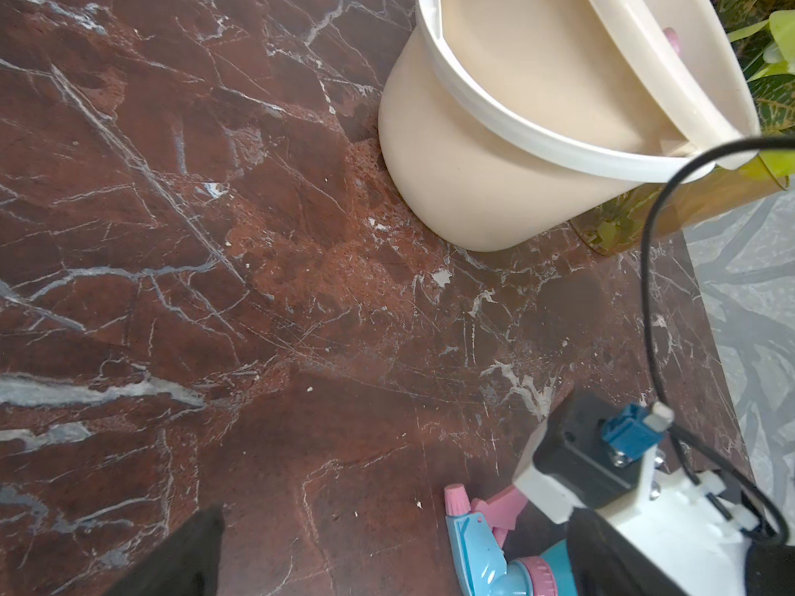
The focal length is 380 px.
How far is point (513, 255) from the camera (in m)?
0.37
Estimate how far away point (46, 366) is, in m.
0.16
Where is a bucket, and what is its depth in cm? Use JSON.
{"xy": [547, 105], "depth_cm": 19.5}
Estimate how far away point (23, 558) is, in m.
0.14
